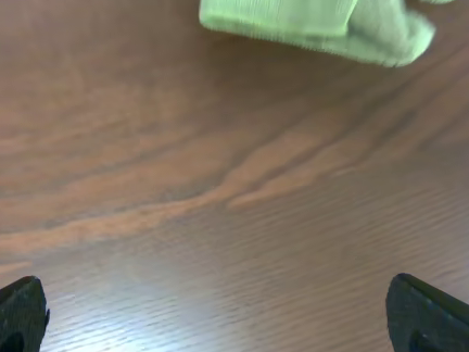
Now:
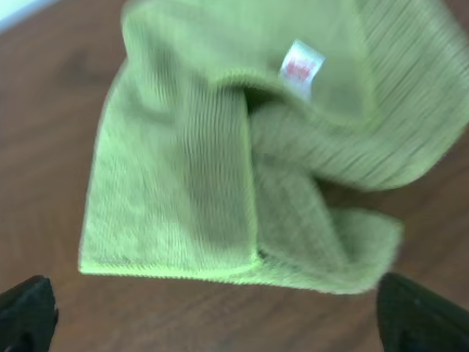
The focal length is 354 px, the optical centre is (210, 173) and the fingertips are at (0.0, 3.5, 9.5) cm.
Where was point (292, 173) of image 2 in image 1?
out of view
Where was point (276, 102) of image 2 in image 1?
out of view
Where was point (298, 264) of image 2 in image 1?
[373, 34]
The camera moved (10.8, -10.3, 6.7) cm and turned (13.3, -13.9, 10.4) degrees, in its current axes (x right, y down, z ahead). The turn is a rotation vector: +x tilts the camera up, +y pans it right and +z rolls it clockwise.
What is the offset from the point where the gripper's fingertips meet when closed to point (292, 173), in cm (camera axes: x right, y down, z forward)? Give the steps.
Match in image 1: out of view, so can't triangulate
Depth: about 17.2 cm
Right of the camera = (x - centre x) * depth / focal length = (292 - 210) * 17.2 / 354 = 4.0 cm
Down from the camera = (y - centre y) * depth / focal length = (173 - 173) * 17.2 / 354 = 0.0 cm
From the fingertips = (right, down, depth) - fingertips = (4.0, 0.0, 17.2) - (0.0, 3.5, 9.5) = (4.0, -3.5, 7.7) cm
Would closing now pinch that exact spot? no
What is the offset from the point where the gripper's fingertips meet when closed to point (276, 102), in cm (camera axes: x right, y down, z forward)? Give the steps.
Match in image 1: out of view, so can't triangulate
Depth: about 17.9 cm
Right of the camera = (x - centre x) * depth / focal length = (276 - 210) * 17.9 / 354 = 3.3 cm
Down from the camera = (y - centre y) * depth / focal length = (102 - 173) * 17.9 / 354 = -3.6 cm
From the fingertips = (right, down, depth) - fingertips = (3.3, -3.6, 17.9) - (0.0, 3.5, 9.5) = (3.3, -7.1, 8.4) cm
Would closing now pinch that exact spot? no
